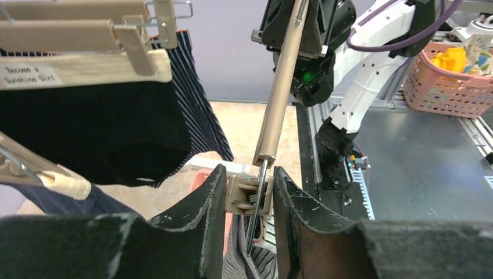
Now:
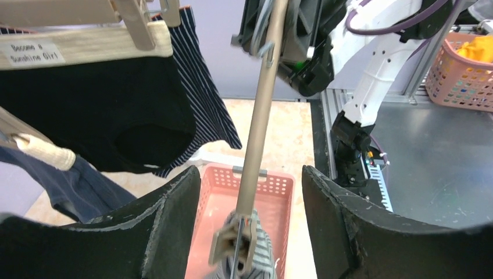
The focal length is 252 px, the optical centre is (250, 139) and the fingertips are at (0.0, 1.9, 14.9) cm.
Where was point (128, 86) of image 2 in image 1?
[125, 107]
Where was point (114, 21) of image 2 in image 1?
[115, 49]
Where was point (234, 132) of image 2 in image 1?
[226, 146]
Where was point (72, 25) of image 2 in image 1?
[72, 51]
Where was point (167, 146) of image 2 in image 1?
[161, 162]
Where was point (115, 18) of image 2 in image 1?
[116, 46]
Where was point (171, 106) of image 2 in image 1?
[168, 126]
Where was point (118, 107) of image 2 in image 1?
[115, 126]
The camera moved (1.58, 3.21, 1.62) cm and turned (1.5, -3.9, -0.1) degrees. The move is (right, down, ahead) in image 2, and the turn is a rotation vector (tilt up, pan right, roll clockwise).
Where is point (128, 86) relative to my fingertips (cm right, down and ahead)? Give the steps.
Match in image 1: (125, 107)
Lens distortion: small
Without the rotation = (125, 107) rotated by (-1.5, 3.9, 0.1) degrees = (146, 114)
Parallax in y = 114 - 86 = 28 px
Pixels from centre = 114 - 139 = -25 px
Depth = (focal length * move down - pixels from centre * move ahead) / parallax = (252 * 3.21 - (-25) * 1.62) / 28 = (808.92 - (-40.5)) / 28 = 849.42 / 28 = 30.3 cm
Right of the camera: about -14.9 cm
Down from the camera: about -6.4 cm
Offset = (right, down, depth) - fingertips = (-14.9, -6.4, 30.3) - (0.0, 1.9, 14.9) = (-14.9, -8.3, 15.4) cm
Between the fingers? no
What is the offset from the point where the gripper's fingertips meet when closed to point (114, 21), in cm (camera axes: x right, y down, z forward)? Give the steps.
Match in image 1: (115, 49)
Lens distortion: small
Without the rotation = (115, 49) rotated by (-1.5, 3.9, 0.1) degrees = (138, 59)
Parallax in y = 59 - 21 = 38 px
Pixels from centre = 59 - 139 = -80 px
Depth = (focal length * move down - pixels from centre * move ahead) / parallax = (252 * 3.21 - (-80) * 1.62) / 38 = (808.92 - (-129.6)) / 38 = 938.52 / 38 = 24.7 cm
Right of the camera: about -13.6 cm
Down from the camera: about -11.7 cm
Offset = (right, down, depth) - fingertips = (-13.6, -11.7, 24.7) - (0.0, 1.9, 14.9) = (-13.6, -13.6, 9.8) cm
Between the fingers? no
